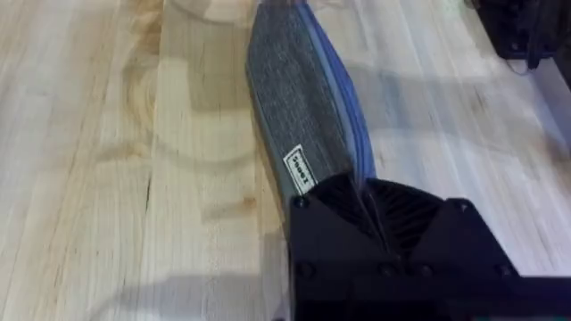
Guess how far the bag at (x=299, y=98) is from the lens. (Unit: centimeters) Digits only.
23.4
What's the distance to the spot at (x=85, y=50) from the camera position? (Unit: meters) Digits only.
0.333
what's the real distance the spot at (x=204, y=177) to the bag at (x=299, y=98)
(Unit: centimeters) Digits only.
11.1
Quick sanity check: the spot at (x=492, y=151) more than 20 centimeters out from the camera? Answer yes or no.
Yes.
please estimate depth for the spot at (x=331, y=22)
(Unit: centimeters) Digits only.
38.3
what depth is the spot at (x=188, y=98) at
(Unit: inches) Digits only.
12.5
